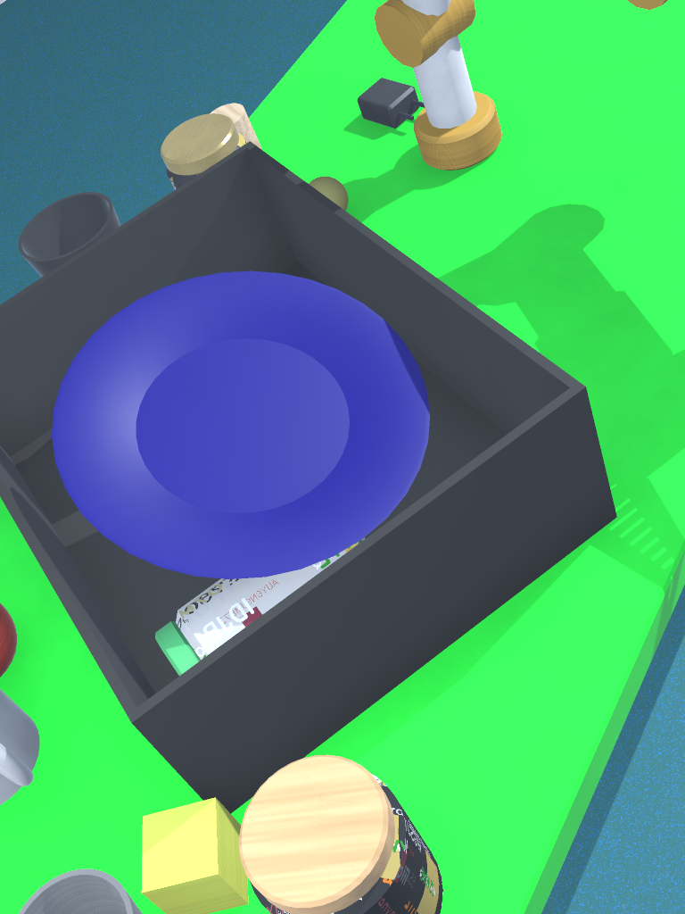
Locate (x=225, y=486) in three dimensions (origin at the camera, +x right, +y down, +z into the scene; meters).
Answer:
(-0.071, 0.018, 0.710)

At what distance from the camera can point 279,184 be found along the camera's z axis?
0.90 meters

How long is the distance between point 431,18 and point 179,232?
0.26 metres

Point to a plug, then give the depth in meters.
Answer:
[389, 103], 1.068 meters

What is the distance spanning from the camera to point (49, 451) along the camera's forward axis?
93.7cm

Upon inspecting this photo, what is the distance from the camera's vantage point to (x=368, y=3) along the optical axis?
1.25m

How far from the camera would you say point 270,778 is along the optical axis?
575 mm

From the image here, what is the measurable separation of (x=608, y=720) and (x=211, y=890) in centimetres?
23.3

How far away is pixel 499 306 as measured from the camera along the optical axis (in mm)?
885

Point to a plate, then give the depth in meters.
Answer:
(241, 425), 0.736 meters

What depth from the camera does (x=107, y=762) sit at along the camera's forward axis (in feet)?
2.40

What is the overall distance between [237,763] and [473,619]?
6.42 inches

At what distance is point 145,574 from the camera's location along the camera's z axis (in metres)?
0.82

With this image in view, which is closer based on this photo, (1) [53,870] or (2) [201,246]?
(1) [53,870]

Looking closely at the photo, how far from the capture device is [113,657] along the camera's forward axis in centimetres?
65.9

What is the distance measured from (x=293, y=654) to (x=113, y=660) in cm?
10.0

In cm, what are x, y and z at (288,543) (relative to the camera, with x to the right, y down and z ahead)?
(-3.1, 5.0, 68.0)

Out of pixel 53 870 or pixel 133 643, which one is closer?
pixel 53 870
